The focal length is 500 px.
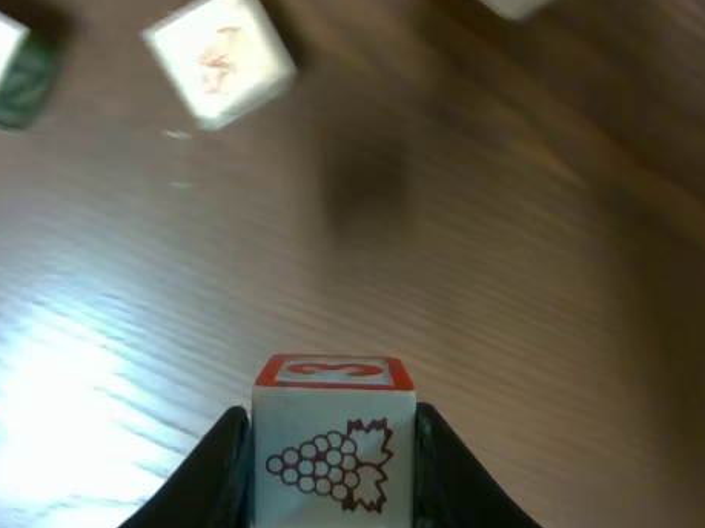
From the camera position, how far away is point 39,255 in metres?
0.171

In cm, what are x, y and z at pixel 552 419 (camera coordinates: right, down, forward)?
(8.9, 6.9, 22.6)

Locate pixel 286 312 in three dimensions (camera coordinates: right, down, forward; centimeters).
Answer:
(-2.6, 1.9, 19.3)

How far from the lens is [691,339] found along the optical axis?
237mm

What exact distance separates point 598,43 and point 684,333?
135 mm

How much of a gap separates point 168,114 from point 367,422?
0.139 meters

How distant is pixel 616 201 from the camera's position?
21.9cm

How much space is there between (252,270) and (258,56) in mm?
77

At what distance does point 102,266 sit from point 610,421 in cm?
22.8

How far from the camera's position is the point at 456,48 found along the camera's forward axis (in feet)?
0.640

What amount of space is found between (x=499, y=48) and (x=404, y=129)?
5.0 cm

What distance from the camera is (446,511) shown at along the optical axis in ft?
0.225

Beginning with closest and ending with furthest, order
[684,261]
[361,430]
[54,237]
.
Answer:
[361,430] < [54,237] < [684,261]

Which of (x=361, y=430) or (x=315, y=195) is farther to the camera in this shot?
(x=315, y=195)

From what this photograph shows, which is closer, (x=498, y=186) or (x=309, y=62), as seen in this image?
(x=309, y=62)

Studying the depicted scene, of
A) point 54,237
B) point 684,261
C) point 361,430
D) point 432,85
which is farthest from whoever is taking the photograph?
point 684,261

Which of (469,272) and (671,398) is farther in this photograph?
(671,398)

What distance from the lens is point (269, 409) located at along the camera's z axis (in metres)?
0.084

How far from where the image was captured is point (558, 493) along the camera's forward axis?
0.232 m

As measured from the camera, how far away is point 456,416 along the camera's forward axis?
216 millimetres

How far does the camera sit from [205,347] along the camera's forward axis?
0.618ft

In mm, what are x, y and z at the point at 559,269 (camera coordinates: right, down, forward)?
(88, 2, 217)

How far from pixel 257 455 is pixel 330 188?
0.407 ft
